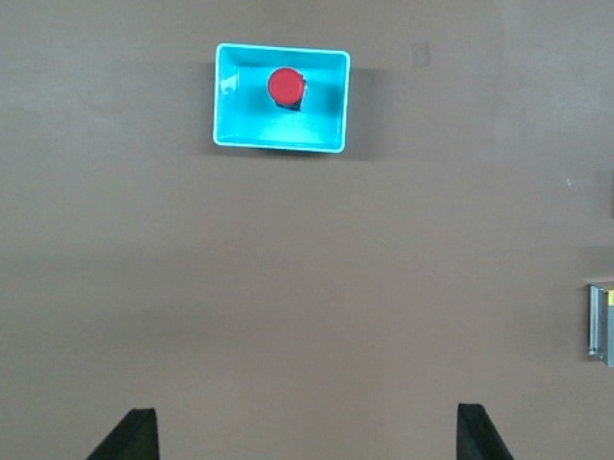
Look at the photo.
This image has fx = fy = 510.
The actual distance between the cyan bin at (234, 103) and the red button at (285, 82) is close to 3.9 inches.
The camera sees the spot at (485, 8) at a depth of 23.0 inches.
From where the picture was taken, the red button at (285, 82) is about 21.0 inches away.
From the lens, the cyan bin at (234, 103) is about 24.0 inches away.
